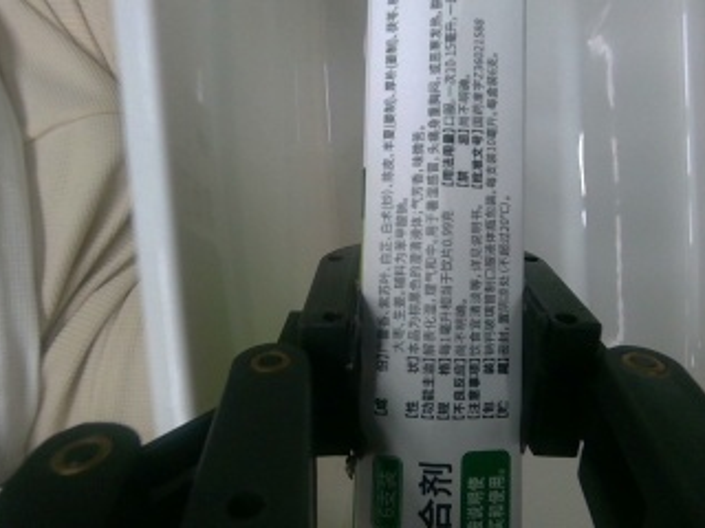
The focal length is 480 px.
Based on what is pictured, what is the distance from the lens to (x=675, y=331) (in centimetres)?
19.6

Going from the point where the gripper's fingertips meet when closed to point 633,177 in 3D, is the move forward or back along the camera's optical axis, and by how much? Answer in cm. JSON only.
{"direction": "forward", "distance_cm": 8.3}

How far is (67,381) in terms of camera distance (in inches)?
10.66

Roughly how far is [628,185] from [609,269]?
1.43 inches

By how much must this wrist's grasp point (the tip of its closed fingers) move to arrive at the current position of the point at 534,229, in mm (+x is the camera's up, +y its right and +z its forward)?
(21, 63, 90)

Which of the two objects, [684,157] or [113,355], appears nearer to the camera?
[684,157]

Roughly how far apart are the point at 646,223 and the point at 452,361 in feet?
0.52

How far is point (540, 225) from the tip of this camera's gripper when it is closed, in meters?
0.11

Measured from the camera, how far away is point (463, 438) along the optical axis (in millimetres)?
81

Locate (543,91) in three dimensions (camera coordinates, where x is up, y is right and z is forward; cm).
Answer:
(7.3, 8.0, 19.7)

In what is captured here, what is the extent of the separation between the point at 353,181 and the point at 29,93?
18.9 cm

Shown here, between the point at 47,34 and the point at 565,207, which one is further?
the point at 47,34

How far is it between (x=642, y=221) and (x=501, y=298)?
151 mm

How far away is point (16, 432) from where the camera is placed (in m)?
0.27

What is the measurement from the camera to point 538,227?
20.1 centimetres

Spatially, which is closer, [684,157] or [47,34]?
[684,157]

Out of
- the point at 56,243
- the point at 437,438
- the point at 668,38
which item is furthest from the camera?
the point at 56,243

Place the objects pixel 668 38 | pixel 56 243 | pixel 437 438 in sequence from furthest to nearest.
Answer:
pixel 56 243 → pixel 668 38 → pixel 437 438

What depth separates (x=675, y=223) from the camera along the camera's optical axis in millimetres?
193

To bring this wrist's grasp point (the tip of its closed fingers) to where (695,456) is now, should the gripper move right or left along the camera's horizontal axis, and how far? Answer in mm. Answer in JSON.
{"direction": "right", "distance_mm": 23}

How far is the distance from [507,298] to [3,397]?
0.28 metres

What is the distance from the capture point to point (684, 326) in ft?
0.64

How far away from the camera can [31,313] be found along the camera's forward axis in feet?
0.85

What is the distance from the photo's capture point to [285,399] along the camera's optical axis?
0.07 meters

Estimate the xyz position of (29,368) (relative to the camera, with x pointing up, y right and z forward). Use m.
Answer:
(-0.056, -0.173, 0.266)

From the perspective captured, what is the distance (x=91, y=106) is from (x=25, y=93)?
3.6 cm

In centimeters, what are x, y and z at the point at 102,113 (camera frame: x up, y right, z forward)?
(8.1, -13.3, 26.2)
